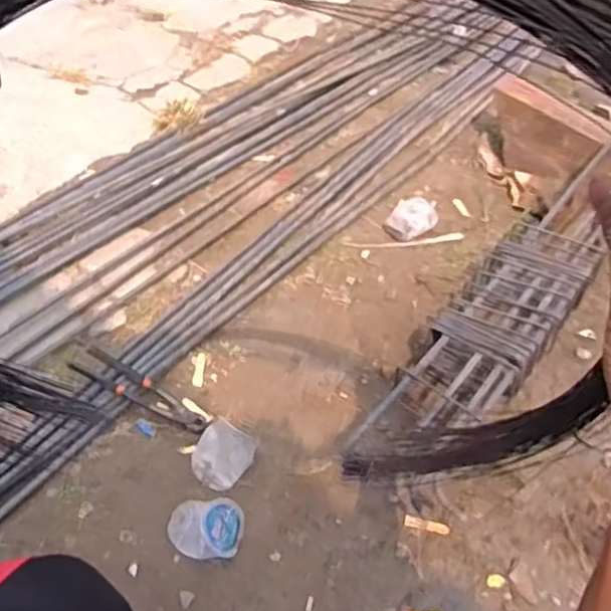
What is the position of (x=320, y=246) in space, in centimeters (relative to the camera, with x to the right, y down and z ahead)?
(2.2, -10.7, 129.0)

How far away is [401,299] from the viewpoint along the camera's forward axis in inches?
48.86

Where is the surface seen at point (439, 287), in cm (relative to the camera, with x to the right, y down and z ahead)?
(23.4, -2.8, 127.3)

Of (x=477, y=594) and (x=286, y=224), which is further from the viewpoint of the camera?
(x=286, y=224)

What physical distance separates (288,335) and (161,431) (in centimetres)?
28.7

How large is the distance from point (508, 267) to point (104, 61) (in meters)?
1.10

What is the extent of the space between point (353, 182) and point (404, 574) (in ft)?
2.61

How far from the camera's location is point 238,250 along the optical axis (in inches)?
48.89

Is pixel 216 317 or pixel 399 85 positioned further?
pixel 399 85

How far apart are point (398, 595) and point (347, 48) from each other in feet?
4.51

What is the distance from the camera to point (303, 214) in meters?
1.34

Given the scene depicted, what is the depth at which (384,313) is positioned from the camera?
1.22 m

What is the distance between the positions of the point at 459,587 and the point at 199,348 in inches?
20.25

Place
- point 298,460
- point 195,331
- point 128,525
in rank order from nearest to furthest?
1. point 128,525
2. point 298,460
3. point 195,331

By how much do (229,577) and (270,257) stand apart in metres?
0.59

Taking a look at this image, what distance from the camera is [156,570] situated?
2.727 feet

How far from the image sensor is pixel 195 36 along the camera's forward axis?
178.4cm

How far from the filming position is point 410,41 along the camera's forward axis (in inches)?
73.85

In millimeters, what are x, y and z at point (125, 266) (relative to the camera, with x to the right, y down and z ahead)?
(-319, -68, 1172)

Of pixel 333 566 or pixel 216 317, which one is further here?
pixel 216 317

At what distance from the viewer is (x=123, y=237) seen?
1214 mm

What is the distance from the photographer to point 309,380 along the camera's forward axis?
1100mm

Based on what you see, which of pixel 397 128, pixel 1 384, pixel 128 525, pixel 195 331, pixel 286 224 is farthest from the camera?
pixel 397 128
